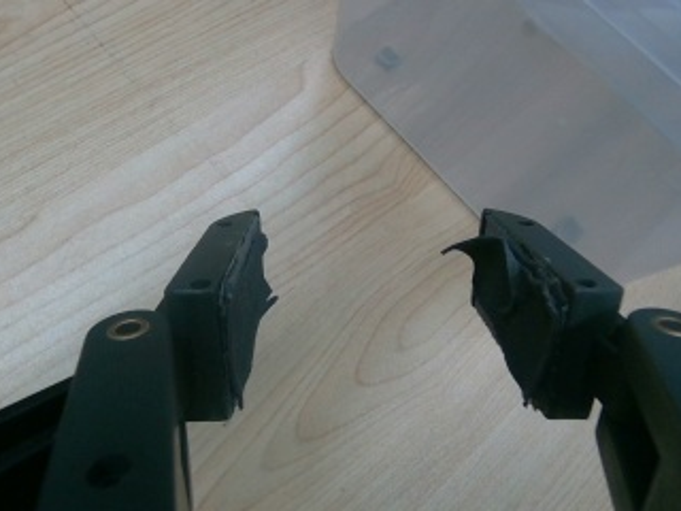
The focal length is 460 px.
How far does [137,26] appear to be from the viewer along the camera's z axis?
0.21 meters

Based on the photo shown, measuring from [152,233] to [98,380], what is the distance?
12.9 cm

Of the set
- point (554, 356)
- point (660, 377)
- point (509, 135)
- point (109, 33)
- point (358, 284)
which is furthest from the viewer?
point (109, 33)

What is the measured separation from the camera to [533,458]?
6.83 inches

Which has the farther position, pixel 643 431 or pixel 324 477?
pixel 324 477

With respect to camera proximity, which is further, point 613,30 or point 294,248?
point 294,248

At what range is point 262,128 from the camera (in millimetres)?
205

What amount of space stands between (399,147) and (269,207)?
2.60 inches

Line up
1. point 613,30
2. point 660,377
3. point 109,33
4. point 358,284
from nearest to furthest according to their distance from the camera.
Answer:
point 660,377, point 613,30, point 358,284, point 109,33

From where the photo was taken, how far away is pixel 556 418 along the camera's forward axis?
0.09 meters

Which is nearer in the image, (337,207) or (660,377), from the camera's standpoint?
(660,377)

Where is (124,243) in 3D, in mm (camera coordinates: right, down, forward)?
(-84, -5, 179)

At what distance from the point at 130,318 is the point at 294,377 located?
0.337 ft

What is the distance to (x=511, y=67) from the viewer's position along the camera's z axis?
0.466 ft

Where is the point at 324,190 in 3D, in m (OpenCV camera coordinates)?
(-0.007, -0.028, 0.199)

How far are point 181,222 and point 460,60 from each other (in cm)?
12.1

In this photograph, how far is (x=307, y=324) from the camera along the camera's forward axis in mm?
178

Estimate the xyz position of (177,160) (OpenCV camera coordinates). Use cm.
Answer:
(-6.9, -4.0, 19.4)

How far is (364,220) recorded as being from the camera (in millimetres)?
196

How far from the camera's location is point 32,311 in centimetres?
16.7

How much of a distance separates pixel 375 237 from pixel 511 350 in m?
0.10

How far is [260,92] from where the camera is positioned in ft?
0.69

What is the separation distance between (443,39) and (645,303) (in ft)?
0.47
